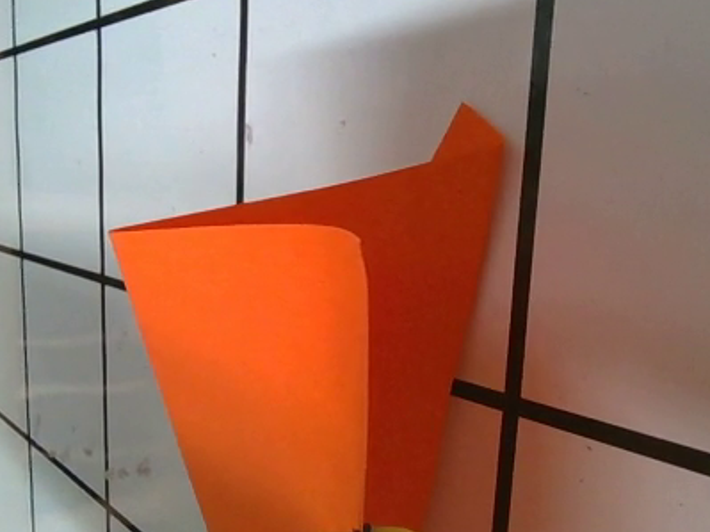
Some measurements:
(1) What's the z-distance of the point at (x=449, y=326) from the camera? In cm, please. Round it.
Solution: 14 cm
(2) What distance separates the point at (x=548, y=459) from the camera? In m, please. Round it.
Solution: 0.14 m
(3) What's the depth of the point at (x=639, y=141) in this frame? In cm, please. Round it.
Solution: 12 cm
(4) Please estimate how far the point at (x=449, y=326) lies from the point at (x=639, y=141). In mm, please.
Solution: 48 mm
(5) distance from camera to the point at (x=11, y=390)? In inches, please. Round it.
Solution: 15 in
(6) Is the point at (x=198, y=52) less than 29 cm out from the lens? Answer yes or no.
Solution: yes
